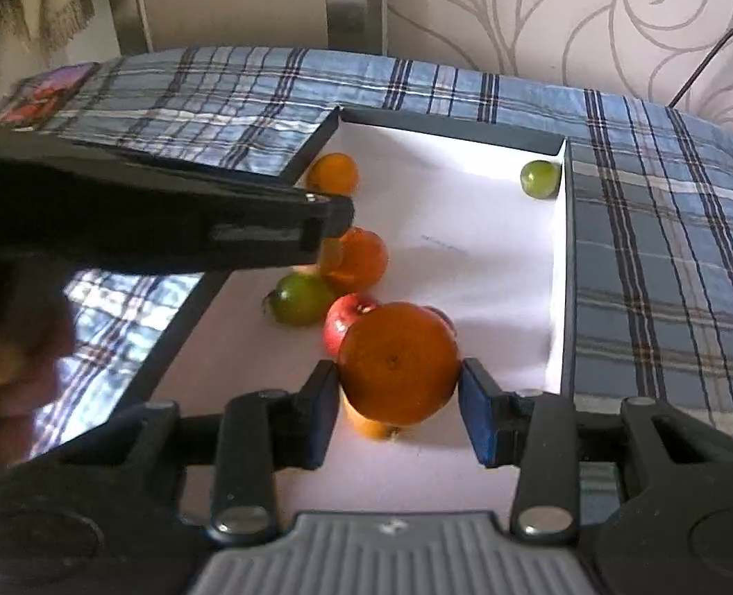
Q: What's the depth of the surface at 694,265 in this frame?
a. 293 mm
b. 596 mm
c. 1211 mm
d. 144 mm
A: a. 293 mm
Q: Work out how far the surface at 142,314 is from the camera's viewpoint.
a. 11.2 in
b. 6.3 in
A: a. 11.2 in
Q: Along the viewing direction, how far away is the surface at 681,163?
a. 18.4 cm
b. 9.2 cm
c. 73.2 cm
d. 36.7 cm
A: d. 36.7 cm
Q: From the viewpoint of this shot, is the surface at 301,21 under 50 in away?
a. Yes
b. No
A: a. Yes
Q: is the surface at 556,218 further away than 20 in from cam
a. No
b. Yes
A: a. No
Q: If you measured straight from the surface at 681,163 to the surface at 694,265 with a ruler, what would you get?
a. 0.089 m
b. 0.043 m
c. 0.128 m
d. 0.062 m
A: c. 0.128 m
